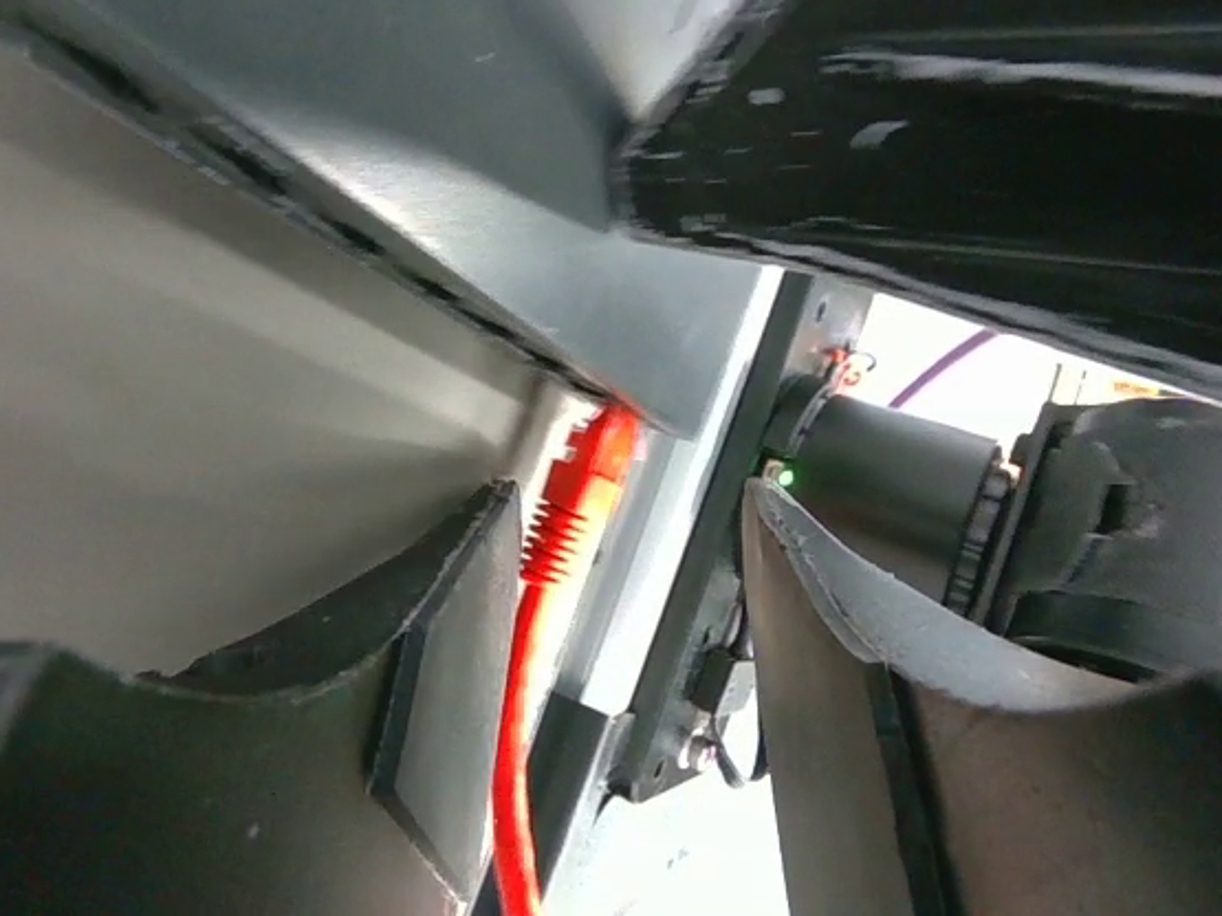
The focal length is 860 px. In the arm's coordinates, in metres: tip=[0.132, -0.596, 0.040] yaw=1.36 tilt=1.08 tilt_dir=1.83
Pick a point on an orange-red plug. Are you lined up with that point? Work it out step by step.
Orange-red plug: at (575, 494)
Going straight down, the gripper lands at: (601, 490)
Gap right in the image ≈ -0.006 m
Gap up in the image ≈ 0.002 m
Image right, in the arm's axes = (cos(yaw), sin(yaw)) = (cos(1.36), sin(1.36)) = (0.209, 0.978)
Image up, in the arm's axes = (-sin(yaw), cos(yaw)) = (-0.978, 0.209)
Move = gap right × image right + gap up × image up = -0.006 × (0.209, 0.978) + 0.002 × (-0.978, 0.209) = (-0.003, -0.005) m
Goal = tip + move = (0.132, -0.596) + (-0.003, -0.005) = (0.129, -0.601) m
Length of the move = √((-0.003)² + (-0.005)²) = 0.006 m
Lined up (within 0.02 m)? 0.006 < 0.02, so yes
